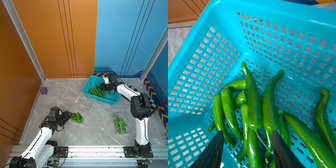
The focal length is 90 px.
How far is the teal basket near (173,87) in front of your fingers, counting only the direction they point?
Options: 1.7 inches | 6.6 inches | 3.3 inches | 0.8 inches
Answer: 3.3 inches
How far should the fingers shift up or down, in the wrist frame, to be in line with the teal basket near (173,87)?
Answer: up 0.2 inches
Which side of the fingers is the teal basket near (173,87) on, and how far over?
Options: right 5.2 inches | left 5.2 inches
Answer: left 5.2 inches
